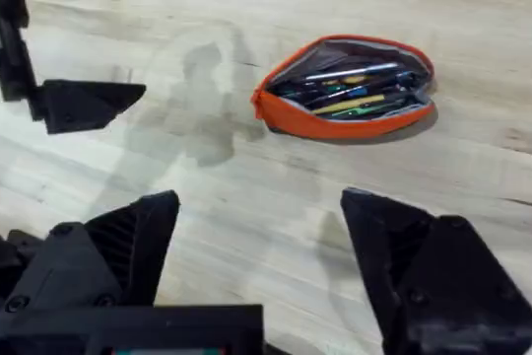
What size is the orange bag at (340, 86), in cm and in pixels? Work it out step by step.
Actual size ≈ 20.6 cm
Edges: (258, 86), (428, 86)
Size in pixels = 428 - 258 = 170 px
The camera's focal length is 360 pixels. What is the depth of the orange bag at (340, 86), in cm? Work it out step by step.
Depth = focal length * actual size / size in pixels = 360 * 20.6 / 170 = 43.6 cm
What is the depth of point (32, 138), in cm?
67.5
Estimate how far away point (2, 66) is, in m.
0.288
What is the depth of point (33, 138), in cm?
67.4
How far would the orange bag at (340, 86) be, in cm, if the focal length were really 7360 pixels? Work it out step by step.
Depth = focal length * actual size / size in pixels = 7360 * 20.6 / 170 = 891.9 cm
